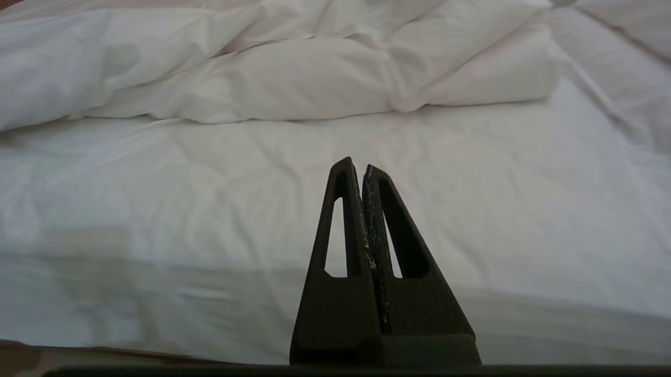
depth of pixel column 410, row 26
In cm, please.
Answer: 57.5 cm.
what depth is pixel column 321, row 22 at
In cm, please.
Answer: 64.8 cm.
For this image, determine the depth of pixel column 466, row 131. In cm, please.
Answer: 58.7 cm.
How far does pixel column 550, row 64 lie from the point of view of this shot? In cm, please.
Answer: 60.4 cm.
Between pixel column 316, row 167 and pixel column 96, row 120, which is further from where the shot was taken?
Answer: Pixel column 96, row 120.
Please tell me the depth of pixel column 160, row 83 as seen from the camera. In cm, please.
Answer: 57.5 cm.
